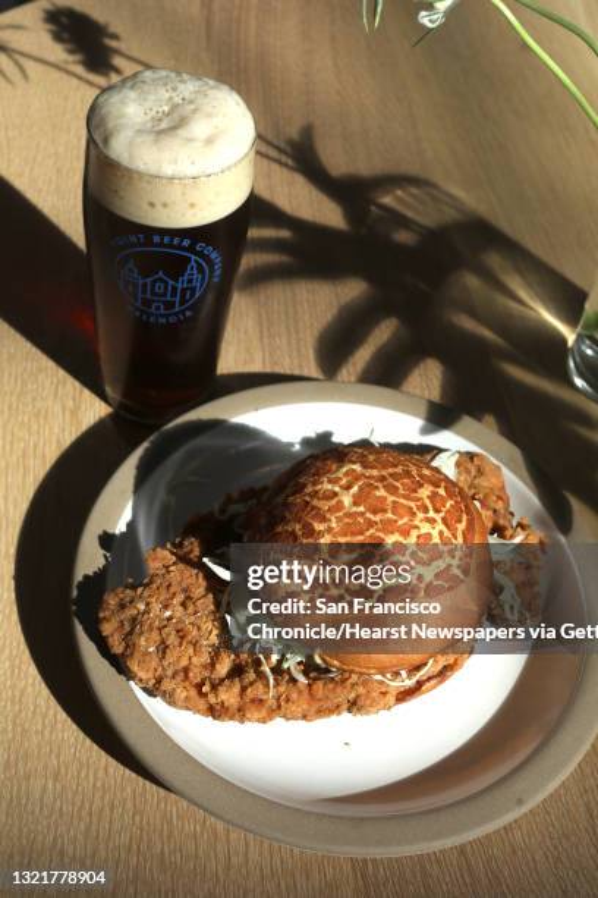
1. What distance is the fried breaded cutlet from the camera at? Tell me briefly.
Around 30 inches.
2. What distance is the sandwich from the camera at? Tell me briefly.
Around 30 inches.
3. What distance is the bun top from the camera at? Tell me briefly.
Around 30 inches.
